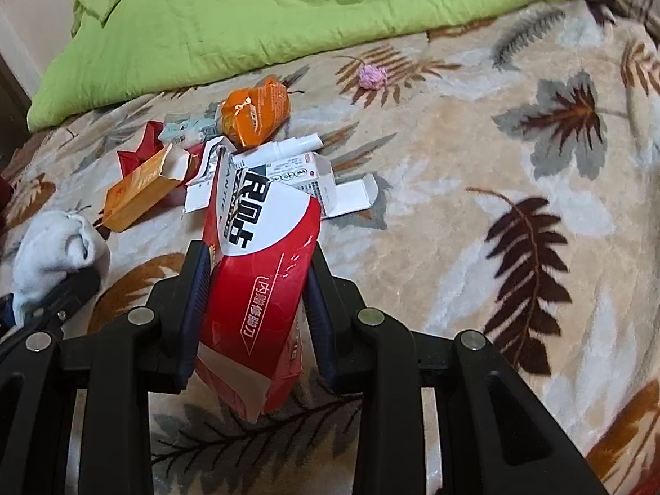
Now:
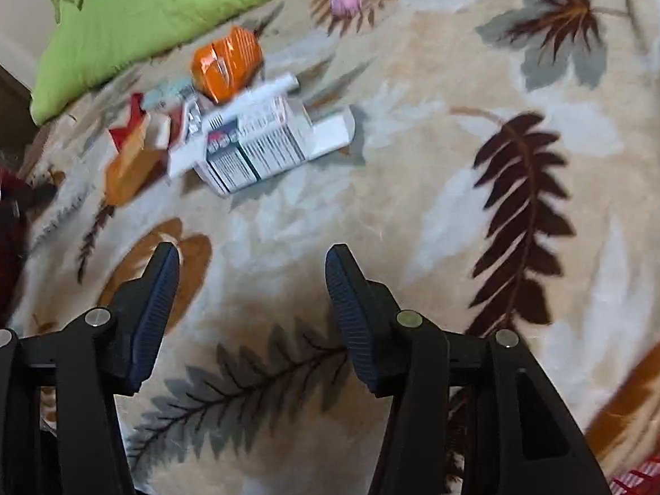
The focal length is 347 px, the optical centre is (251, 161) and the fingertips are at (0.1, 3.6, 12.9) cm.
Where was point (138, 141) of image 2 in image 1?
[155, 168]
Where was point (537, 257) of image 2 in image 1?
[539, 320]
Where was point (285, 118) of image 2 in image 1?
[315, 174]
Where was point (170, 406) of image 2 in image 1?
[160, 443]
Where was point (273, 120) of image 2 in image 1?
[303, 174]
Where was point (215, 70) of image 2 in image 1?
[247, 115]
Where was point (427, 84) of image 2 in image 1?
[446, 162]
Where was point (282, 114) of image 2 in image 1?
[313, 170]
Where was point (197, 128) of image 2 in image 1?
[216, 167]
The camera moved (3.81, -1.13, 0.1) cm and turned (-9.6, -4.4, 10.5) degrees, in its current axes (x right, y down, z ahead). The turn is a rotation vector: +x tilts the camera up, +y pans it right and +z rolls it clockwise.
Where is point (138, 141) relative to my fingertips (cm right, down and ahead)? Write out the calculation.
Match in image 1: (155, 168)
Lens distortion: small
With the camera's turn undone = (155, 168) rotated by (9.6, 4.4, -10.5) degrees = (180, 125)
Parallax in x = 180 − 138 = 42 px
Pixels from centre = 180 − 251 = -71 px
Depth = (focal length × move right − pixels from centre × move ahead) / parallax = (347 × 3.81 − (-71) × 0.1) / 42 = (1322.07 − (-7.1)) / 42 = 1329.17 / 42 = 31.6 cm
Right of the camera ≈ -10.7 cm
Down from the camera ≈ -1.9 cm
Offset = (right, down, depth) − fingertips = (-10.7, -1.9, 31.6) − (0.1, 3.6, 12.9) = (-10.8, -5.5, 18.7) cm
Is that point where the fingertips would close? no
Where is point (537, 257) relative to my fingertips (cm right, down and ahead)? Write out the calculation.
Match in image 1: (539, 320)
Lens distortion: too large to triangulate
Depth by eye ≈ 11.6 cm
Right of the camera ≈ 13.4 cm
Down from the camera ≈ 4.5 cm
Offset = (right, down, depth) − fingertips = (13.4, 4.5, 11.6) − (0.1, 3.6, 12.9) = (13.3, 0.9, -1.3) cm
Is that point where the fingertips would close? no
